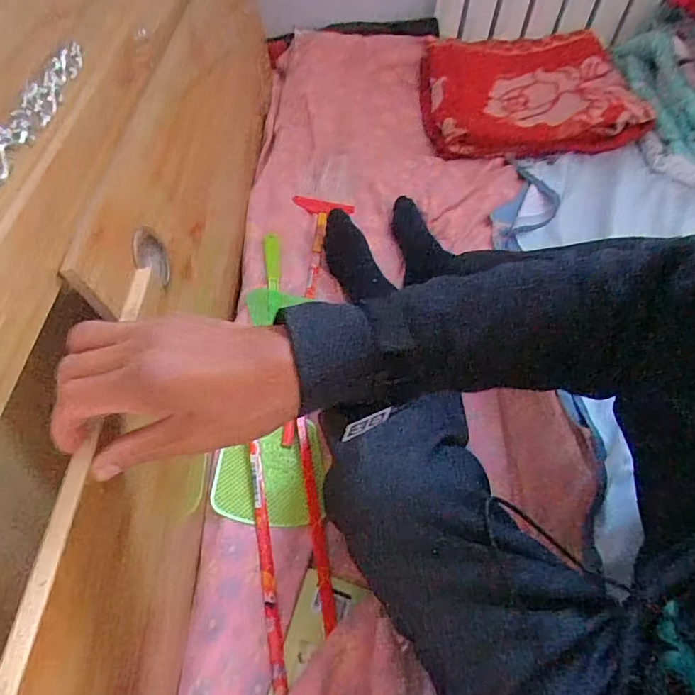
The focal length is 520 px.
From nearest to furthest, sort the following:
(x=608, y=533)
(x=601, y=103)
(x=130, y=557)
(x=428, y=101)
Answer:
(x=130, y=557), (x=608, y=533), (x=601, y=103), (x=428, y=101)

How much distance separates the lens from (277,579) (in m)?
0.536

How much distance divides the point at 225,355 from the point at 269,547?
0.335 metres

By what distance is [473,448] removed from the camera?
0.706 metres

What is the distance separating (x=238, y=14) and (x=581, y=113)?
0.748 meters

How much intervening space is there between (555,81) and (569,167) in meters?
0.249

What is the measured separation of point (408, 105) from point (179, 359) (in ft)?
3.708

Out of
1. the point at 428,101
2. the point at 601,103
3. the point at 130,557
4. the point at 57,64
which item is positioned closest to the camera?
the point at 57,64

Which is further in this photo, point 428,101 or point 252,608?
point 428,101

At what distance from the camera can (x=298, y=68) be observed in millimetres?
1228

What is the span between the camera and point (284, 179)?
0.983 m

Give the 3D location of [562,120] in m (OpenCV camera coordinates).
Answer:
(0.445, -0.470, 1.077)

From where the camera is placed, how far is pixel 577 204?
1.024 m

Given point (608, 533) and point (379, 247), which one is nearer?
point (608, 533)

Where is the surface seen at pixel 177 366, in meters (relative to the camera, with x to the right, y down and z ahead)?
(-0.091, 0.010, 0.278)

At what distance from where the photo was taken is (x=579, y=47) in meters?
1.227

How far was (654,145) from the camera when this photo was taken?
1.056 m

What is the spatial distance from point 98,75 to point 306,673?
569mm

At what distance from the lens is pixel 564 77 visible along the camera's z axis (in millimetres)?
1182

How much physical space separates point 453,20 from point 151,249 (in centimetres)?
126.4

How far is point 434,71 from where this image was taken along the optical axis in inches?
48.58

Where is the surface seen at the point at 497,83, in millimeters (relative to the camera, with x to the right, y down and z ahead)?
(349, -614, 1207)

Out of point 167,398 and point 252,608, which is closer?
point 167,398
